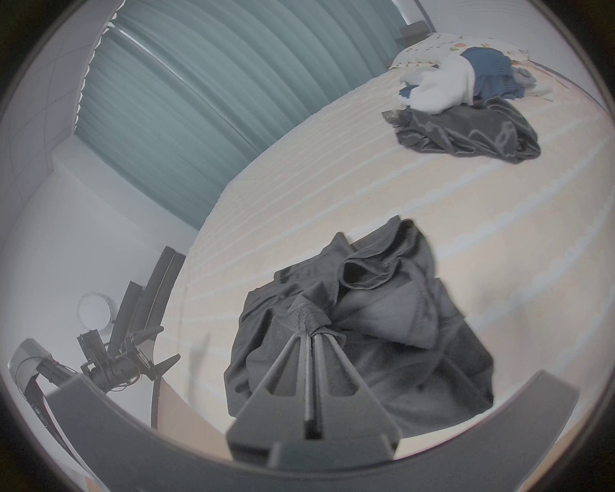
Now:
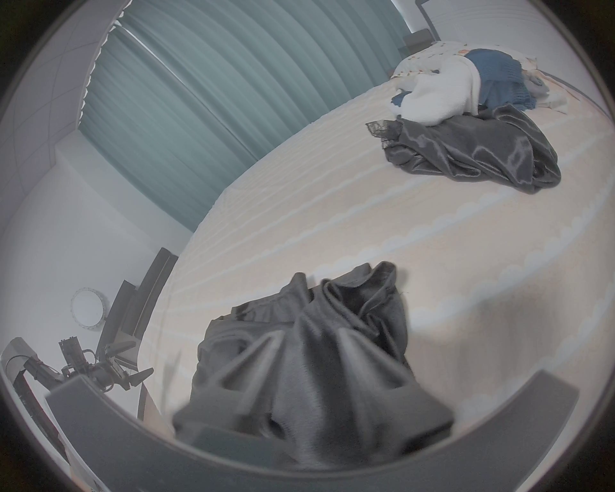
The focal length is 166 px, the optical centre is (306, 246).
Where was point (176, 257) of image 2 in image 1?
[182, 254]
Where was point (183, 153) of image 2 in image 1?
[185, 151]
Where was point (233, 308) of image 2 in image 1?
[276, 273]
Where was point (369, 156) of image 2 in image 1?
[381, 140]
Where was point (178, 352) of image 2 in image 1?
[207, 334]
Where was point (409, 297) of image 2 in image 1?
[432, 238]
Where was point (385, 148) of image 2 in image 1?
[397, 133]
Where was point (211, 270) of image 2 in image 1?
[235, 253]
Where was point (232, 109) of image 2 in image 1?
[233, 104]
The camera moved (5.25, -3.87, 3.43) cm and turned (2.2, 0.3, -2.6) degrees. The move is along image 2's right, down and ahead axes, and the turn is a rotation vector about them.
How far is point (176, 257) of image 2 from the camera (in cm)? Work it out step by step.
Same point in image 1: (182, 254)
Lens distortion: too large to triangulate
Estimated depth ≈ 194.3 cm
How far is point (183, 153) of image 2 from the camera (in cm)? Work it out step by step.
Same point in image 1: (185, 151)
Lens distortion: too large to triangulate
Estimated depth ≈ 133.8 cm
